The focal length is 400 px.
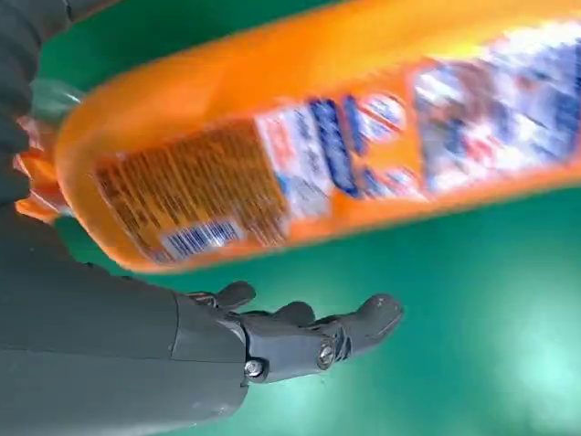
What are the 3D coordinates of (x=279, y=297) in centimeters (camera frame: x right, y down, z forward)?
(-0.7, 5.6, 28.0)

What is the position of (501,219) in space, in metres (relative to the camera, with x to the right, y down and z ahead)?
(0.123, 0.001, 0.226)

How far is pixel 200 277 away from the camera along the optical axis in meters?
0.270

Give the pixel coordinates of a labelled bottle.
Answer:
(340, 135)

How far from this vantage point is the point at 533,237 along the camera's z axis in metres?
0.234

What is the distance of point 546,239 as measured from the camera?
235mm

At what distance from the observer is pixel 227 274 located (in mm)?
268

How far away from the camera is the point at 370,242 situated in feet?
0.798

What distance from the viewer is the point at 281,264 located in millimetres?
259

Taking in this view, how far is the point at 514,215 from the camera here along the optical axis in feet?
0.735

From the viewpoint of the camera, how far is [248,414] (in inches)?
16.05
